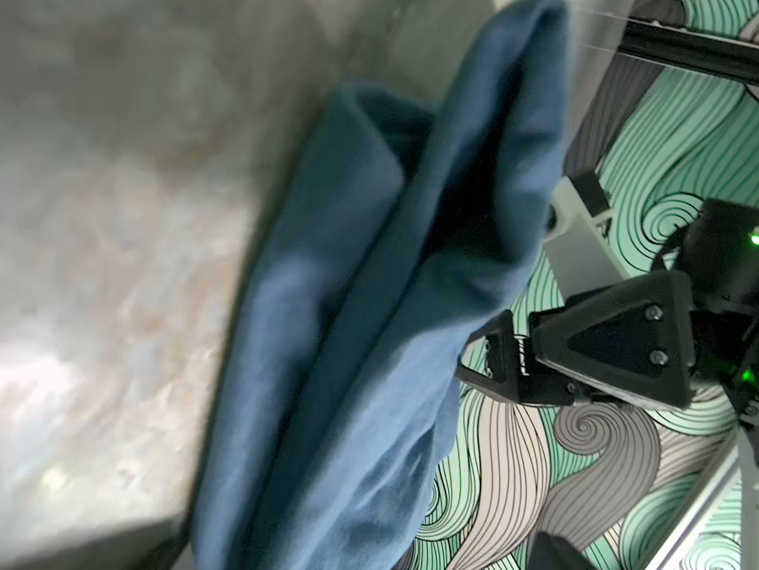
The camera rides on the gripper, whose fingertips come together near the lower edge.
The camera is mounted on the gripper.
Q: How much does the wrist need to advance for the fingertips to be even with the t-shirt @ <350, 345>? I need it in centimetres. Digits only.
A: 1.1
Q: How much should the claw move across and up or down to aim at the t-shirt @ <350, 345>? I need it in centimetres. Digits only. Positive means right and down.
A: (-0.2, -4.6)
